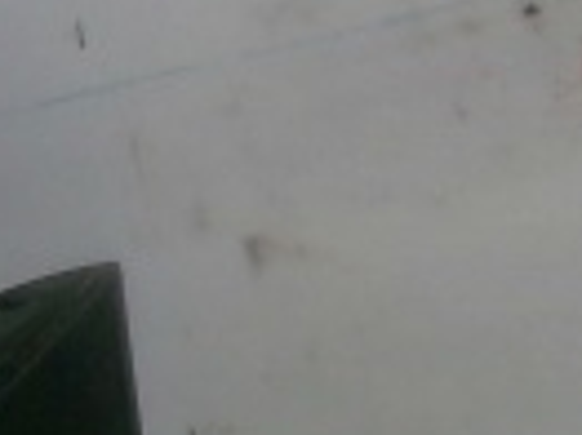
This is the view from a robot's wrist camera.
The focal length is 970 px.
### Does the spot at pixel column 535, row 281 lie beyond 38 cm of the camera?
no

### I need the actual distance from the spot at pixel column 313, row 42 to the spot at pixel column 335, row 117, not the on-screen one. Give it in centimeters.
roughly 1.6 cm

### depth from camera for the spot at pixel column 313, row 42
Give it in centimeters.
Somewhere near 20.4 cm.

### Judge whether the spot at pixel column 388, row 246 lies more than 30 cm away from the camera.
no

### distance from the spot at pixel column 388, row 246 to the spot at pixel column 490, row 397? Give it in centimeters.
approx 3.9 cm

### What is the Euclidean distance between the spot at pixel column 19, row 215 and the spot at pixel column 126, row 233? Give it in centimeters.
Looks like 2.3 cm.

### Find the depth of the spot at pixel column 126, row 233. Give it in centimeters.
Roughly 21.5 cm from the viewpoint.

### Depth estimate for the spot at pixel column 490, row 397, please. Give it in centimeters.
20.2 cm, roughly.

